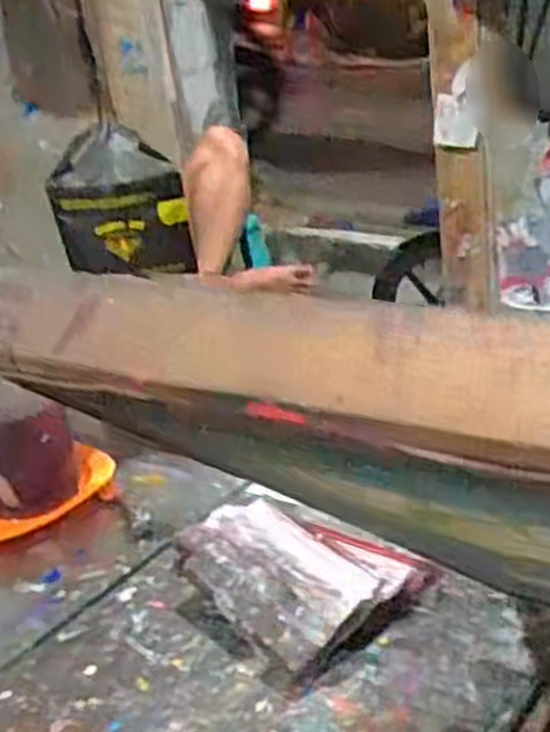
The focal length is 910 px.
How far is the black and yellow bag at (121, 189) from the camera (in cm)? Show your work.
Endpoints: (116, 122), (116, 273)
Actual size ≈ 16.7 cm
Size in the image = 273 - 122 = 151 px
Distance = focal length · actual size / size in the image = 910 · 16.7 / 151 = 100.6 cm
